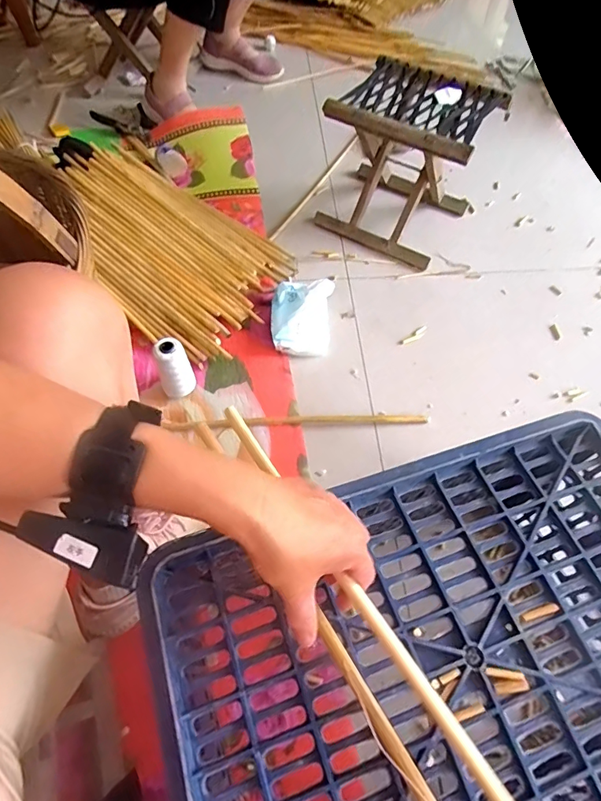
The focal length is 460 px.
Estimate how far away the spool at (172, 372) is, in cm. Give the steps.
Endpoints: (163, 338), (184, 397)
Physical span ≈ 10.4 cm
Apparent span = √((184 − 163)² + (397 − 338)²) = 63 px
Depth = focal length × physical span / apparent span = 460 × 10.4 / 63 = 75.9 cm
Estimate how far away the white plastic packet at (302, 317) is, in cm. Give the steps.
Endpoints: (302, 282), (302, 357)
Physical span ≈ 14.1 cm
Apparent span = 357 − 282 = 75 px
Depth = focal length × physical span / apparent span = 460 × 14.1 / 75 = 86.5 cm
